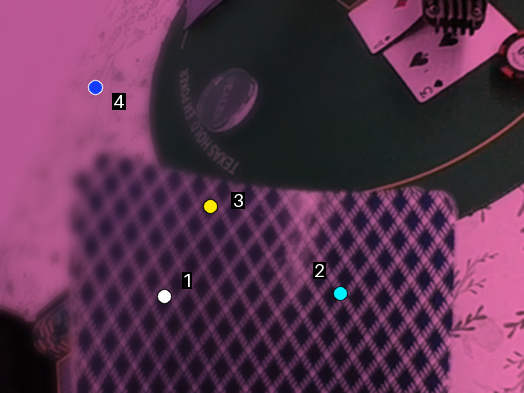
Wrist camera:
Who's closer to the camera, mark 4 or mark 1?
In the depth comparison of mark 4 and mark 1, the closer one is mark 1.
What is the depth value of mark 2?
From where the picture was taken, mark 2 is about 7.1 centimetres away.
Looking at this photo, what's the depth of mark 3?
The camera is separated from mark 3 by 7.3 centimetres.
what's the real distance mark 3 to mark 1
distance from mark 3 to mark 1 is roughly 1.4 centimetres
